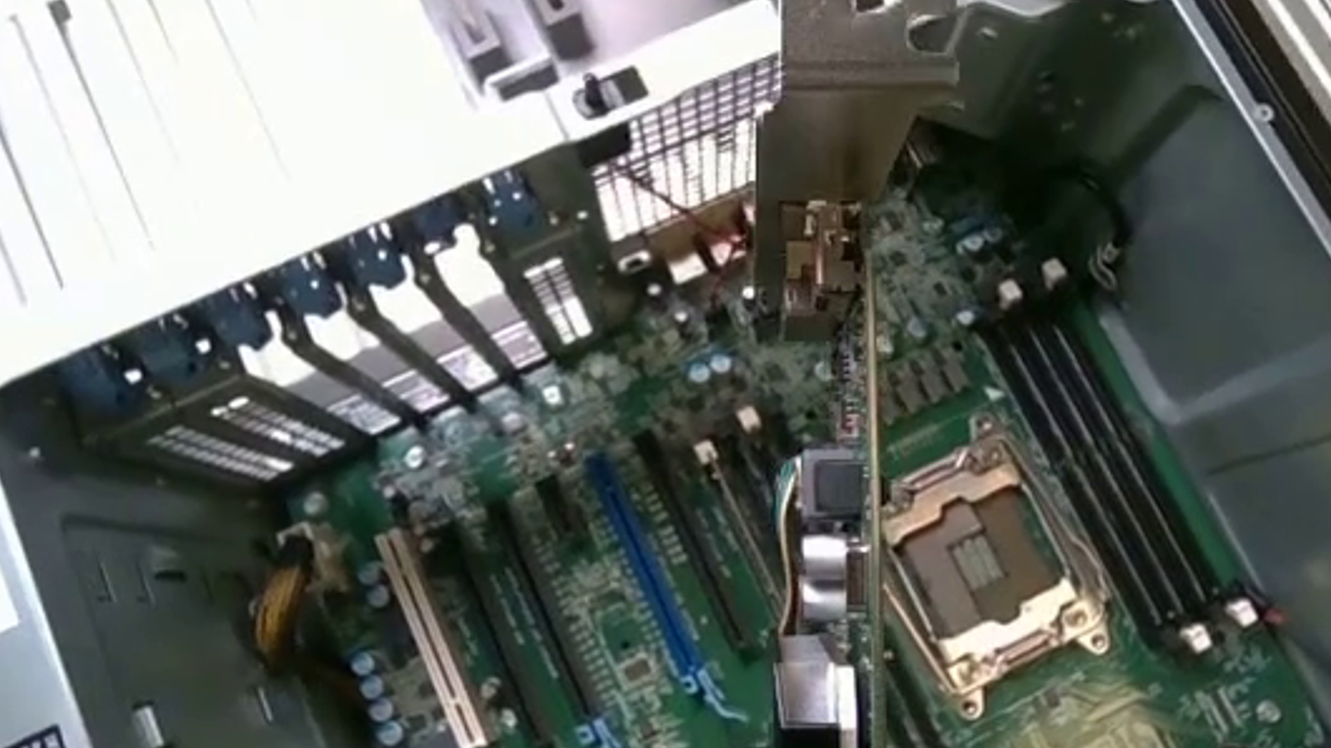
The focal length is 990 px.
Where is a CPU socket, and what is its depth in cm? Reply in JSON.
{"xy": [993, 576], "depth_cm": 38.0}
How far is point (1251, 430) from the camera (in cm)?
33.7
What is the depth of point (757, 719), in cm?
36.8
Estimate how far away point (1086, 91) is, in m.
0.332
